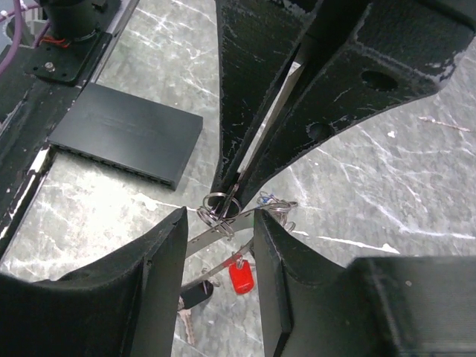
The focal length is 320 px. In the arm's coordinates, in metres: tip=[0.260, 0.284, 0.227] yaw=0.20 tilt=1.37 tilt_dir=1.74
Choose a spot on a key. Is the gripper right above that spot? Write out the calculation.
Key: pixel (189, 331)
Going straight down, the gripper lands at: (201, 291)
Gap right in the image ≈ -0.010 m
Gap up in the image ≈ -0.037 m
Image right, in the arm's axes = (cos(yaw), sin(yaw)) = (cos(0.20), sin(0.20)) = (0.980, 0.199)
Image up, in the arm's axes = (-sin(yaw), cos(yaw)) = (-0.199, 0.980)
Move = gap right × image right + gap up × image up = -0.010 × (0.980, 0.199) + (-0.037) × (-0.199, 0.980) = (-0.002, -0.038) m
Goal = tip + move = (0.260, 0.284) + (-0.002, -0.038) = (0.258, 0.246) m
Distance to move = √((-0.002)² + (-0.038)²) = 0.038 m
Lined up (within 0.02 m)? 0.038 ≥ 0.02, so no
